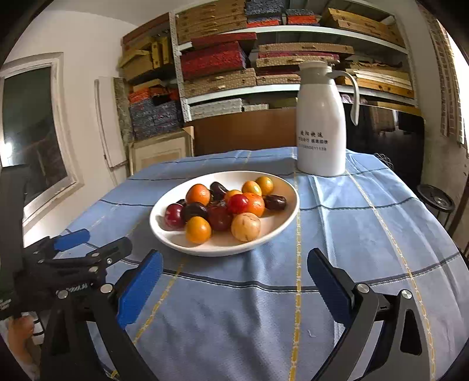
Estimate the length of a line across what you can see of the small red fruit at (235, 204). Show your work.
Physical size ≈ 3.1 cm
Endpoints: (227, 204), (248, 204)
Size in the image = 248 - 227 = 21 px
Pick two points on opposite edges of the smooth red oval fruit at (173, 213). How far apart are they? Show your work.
Physical size ≈ 4.0 cm
Endpoints: (172, 203), (175, 228)
Size in the image = √((175 - 172)² + (228 - 203)²) = 25 px
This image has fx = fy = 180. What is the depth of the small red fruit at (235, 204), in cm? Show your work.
Depth = focal length × physical size / size in the image = 180 × 3.1 / 21 = 26.6 cm
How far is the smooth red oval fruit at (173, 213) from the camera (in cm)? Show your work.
Depth = focal length × physical size / size in the image = 180 × 4.0 / 25 = 28.8 cm
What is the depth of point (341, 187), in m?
0.362
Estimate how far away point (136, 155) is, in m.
1.386
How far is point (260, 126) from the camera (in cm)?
117.3
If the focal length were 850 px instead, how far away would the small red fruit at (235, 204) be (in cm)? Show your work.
Depth = focal length × physical size / size in the image = 850 × 3.1 / 21 = 125.5 cm
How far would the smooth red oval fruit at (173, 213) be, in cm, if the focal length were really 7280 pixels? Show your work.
Depth = focal length × physical size / size in the image = 7280 × 4.0 / 25 = 1164.8 cm
